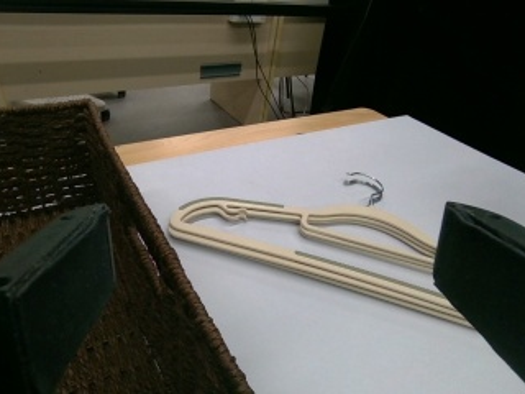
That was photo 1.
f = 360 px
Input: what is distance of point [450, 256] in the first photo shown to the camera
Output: Approximately 3.6 in
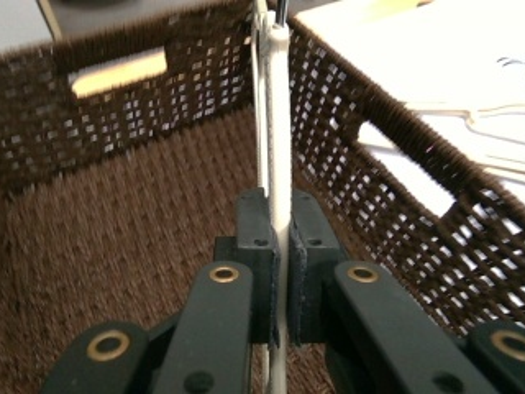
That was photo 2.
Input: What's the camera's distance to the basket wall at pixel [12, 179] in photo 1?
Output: Approximately 12.9 in
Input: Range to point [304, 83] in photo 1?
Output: Approximately 85.9 in
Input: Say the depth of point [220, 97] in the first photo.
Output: Approximately 85.8 in
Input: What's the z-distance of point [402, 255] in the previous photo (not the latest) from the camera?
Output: Approximately 15.4 in
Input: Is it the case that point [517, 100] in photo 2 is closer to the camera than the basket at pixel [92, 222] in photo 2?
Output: No
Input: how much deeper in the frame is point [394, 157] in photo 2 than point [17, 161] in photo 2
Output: Approximately 3.3 in
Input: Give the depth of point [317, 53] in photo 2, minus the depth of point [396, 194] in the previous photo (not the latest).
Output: -9.6 in
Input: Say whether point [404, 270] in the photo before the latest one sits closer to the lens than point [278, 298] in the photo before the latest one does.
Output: No
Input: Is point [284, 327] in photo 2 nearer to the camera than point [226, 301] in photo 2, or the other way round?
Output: Point [226, 301] in photo 2
